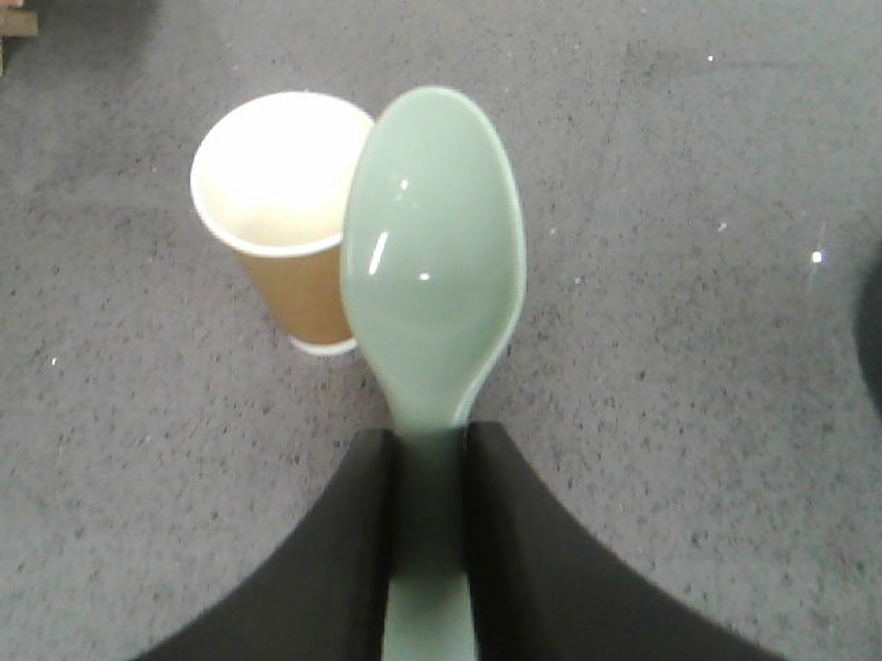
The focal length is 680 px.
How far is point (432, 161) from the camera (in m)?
0.141
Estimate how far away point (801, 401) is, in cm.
37.4
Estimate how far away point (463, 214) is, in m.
0.138
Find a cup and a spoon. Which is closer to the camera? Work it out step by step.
Cup: pixel (277, 207), depth: about 35.3 cm
Spoon: pixel (434, 263), depth: about 13.4 cm
Compare the depths: 13.4 < 35.3
Closer to the camera: spoon
